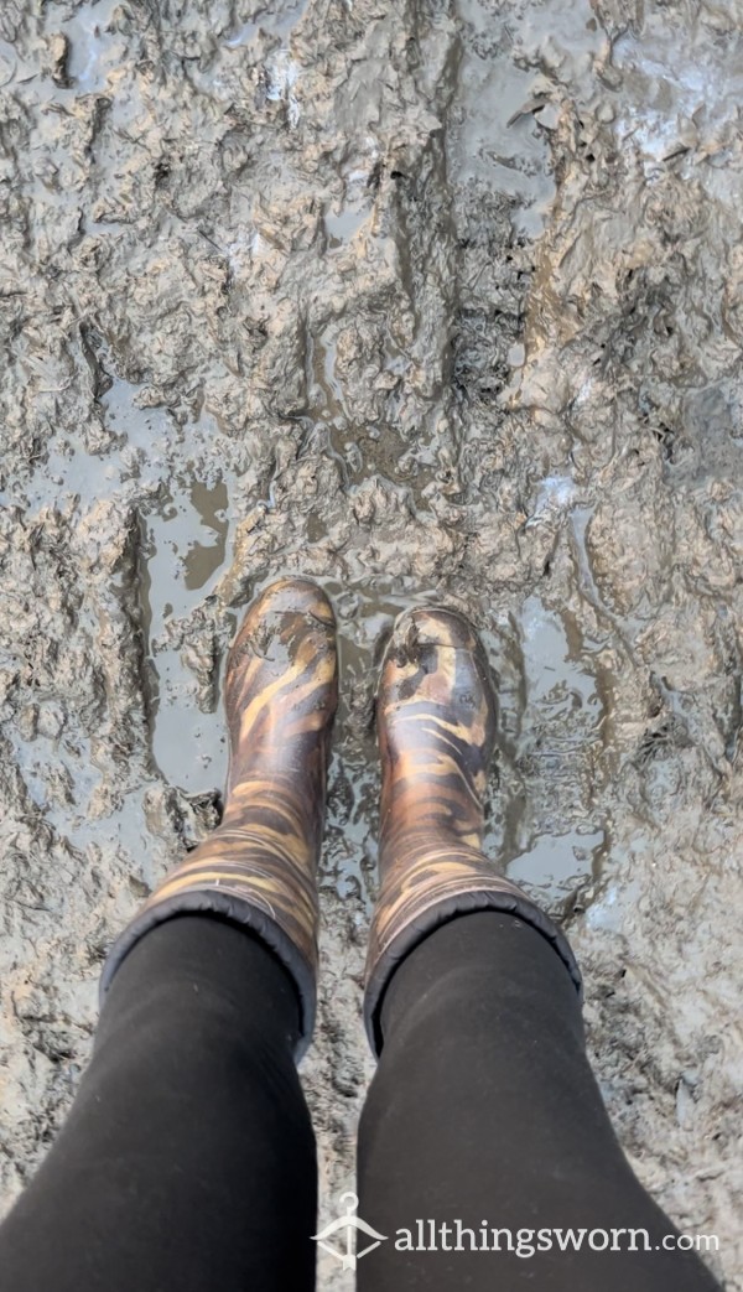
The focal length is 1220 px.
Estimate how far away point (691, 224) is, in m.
0.877
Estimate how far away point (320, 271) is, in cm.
89.2
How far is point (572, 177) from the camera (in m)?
0.888
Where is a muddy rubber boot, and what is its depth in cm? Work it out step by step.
Position in the image: (268, 788)
Opposite edges: (299, 579), (299, 1052)
Size in the image = 1052 - 579 = 473 px
Physical size: about 34.0 cm
Depth = focal length * physical size / size in the image = 1220 * 34.0 / 473 = 87.7 cm
